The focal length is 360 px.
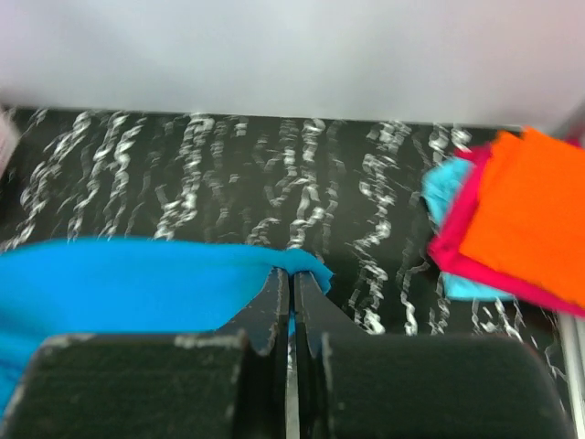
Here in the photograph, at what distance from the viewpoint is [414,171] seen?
59.8 cm

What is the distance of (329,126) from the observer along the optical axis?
64.2 cm

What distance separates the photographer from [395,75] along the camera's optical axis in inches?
20.97

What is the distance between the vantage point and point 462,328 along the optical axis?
507mm

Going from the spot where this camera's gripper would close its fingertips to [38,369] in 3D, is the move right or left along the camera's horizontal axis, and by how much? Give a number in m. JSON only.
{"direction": "left", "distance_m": 0.022}

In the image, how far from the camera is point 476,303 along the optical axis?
51.7 centimetres

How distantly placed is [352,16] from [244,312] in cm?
46.1

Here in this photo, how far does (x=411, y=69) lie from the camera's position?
518mm

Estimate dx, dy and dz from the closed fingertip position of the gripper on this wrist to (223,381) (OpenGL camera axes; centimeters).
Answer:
(-0.5, 0.5, 11.7)

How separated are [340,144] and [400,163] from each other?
0.356 ft

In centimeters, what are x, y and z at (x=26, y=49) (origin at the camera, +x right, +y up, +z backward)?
(-42.4, 27.3, -55.8)

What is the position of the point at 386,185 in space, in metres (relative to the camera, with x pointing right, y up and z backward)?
(0.149, 0.063, -0.593)

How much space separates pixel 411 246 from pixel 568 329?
9.38 inches

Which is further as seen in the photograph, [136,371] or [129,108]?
[129,108]

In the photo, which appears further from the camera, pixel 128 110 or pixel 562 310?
pixel 128 110

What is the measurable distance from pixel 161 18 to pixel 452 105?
459mm

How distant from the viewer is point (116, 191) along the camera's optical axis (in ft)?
2.061

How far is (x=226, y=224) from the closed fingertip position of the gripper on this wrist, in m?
0.456

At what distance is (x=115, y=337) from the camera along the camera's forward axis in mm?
34

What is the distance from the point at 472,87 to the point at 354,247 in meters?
0.302

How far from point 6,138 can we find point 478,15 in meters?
0.793

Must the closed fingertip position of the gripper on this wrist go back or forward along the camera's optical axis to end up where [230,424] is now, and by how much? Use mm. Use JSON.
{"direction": "back", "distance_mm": 115}

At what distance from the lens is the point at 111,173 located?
0.643 meters

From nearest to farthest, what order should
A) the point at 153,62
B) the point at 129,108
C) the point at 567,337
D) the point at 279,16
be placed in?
the point at 279,16 → the point at 567,337 → the point at 153,62 → the point at 129,108

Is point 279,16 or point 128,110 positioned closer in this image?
point 279,16

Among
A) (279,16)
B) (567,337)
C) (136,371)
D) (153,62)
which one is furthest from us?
(153,62)

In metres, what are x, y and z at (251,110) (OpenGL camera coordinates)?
(-0.081, 0.205, -0.648)
